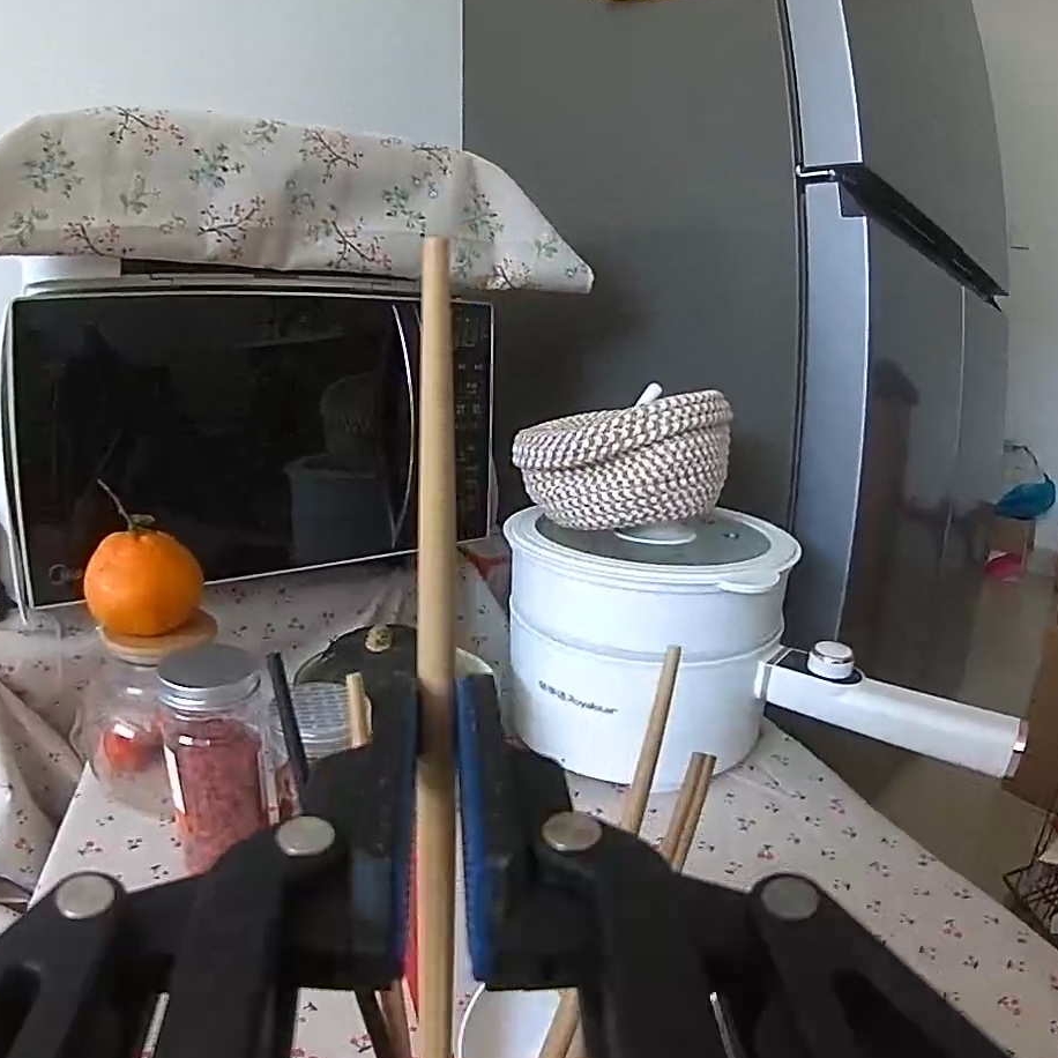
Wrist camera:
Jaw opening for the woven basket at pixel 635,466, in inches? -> 3.2 in
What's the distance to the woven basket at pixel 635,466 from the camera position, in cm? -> 47.5 cm
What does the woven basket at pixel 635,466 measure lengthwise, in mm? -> 155 mm
